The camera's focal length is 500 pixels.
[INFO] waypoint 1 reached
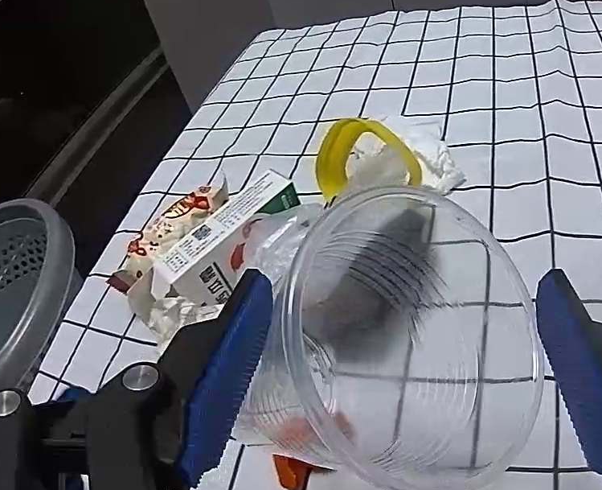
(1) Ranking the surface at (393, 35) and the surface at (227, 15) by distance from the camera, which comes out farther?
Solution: the surface at (227, 15)
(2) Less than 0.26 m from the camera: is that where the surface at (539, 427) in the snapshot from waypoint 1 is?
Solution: yep
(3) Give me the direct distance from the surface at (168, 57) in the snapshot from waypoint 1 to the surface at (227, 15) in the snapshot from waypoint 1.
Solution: 0.269 m
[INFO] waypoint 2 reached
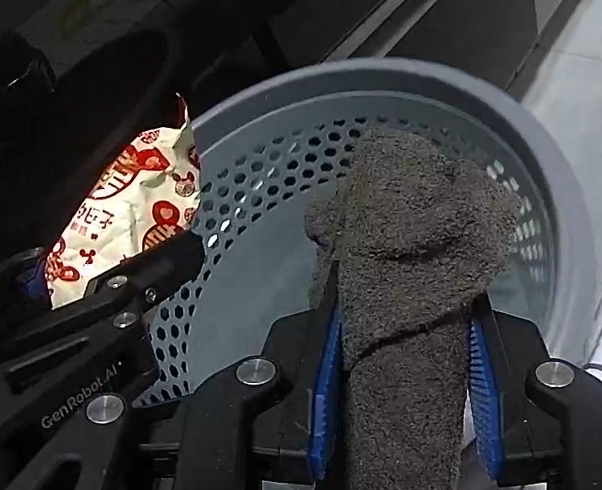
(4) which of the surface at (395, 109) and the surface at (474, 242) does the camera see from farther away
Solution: the surface at (395, 109)
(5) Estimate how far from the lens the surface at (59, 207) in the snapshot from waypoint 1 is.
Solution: 0.708 m
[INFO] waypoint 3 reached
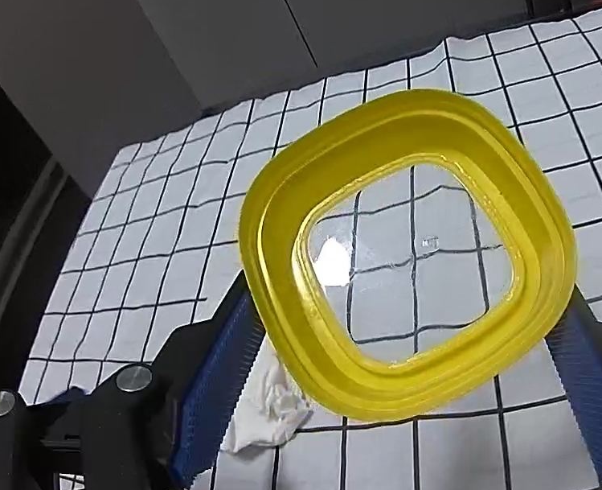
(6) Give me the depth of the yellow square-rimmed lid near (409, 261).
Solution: 0.279 m
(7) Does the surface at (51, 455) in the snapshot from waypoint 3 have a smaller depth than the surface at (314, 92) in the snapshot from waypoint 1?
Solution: yep
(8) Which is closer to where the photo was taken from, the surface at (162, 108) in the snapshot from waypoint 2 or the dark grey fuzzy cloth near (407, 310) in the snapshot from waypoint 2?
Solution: the dark grey fuzzy cloth near (407, 310) in the snapshot from waypoint 2
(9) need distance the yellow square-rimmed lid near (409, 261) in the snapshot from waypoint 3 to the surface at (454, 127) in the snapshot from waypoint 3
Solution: 0.169 m
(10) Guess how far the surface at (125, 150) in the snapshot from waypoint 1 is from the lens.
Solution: 0.842 m
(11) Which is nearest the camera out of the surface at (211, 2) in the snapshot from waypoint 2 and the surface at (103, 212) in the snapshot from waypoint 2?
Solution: the surface at (103, 212) in the snapshot from waypoint 2
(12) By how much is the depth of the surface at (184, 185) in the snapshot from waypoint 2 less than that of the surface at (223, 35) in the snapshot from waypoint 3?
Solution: 0.952 m
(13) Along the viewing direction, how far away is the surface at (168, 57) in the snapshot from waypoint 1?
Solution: 0.927 m
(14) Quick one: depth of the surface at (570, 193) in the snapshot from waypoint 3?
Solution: 0.255 m
